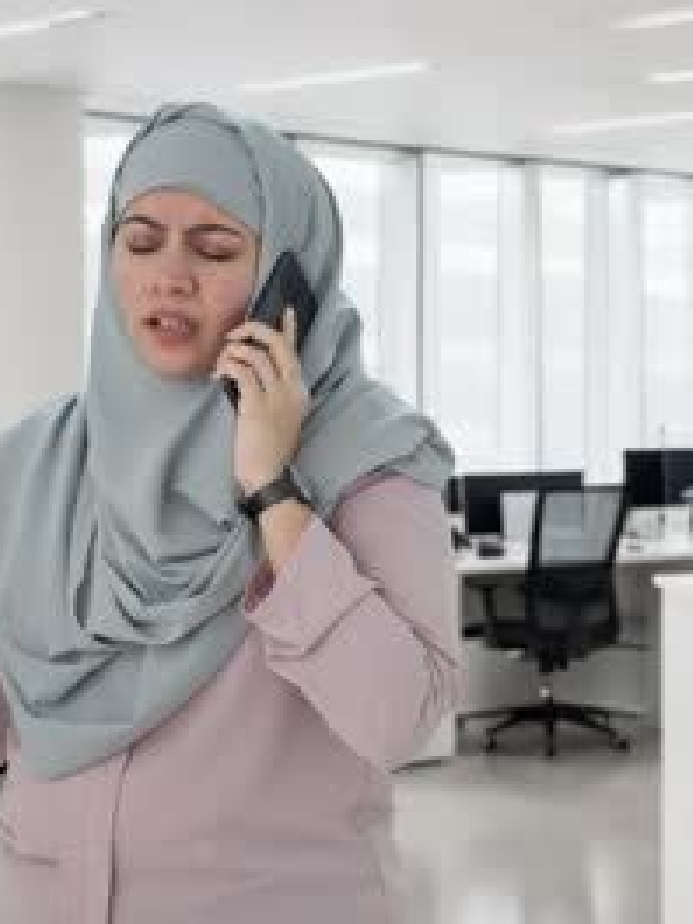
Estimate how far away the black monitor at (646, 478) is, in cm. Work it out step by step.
Endpoints: (645, 449), (645, 507)
Physical size ≈ 29.7 cm
Apparent size = 507 - 449 = 58 px
Focal length ≈ 1840 px
Distance from the camera = focal length · physical size / apparent size = 1840 · 29.7 / 58 = 942.2 cm
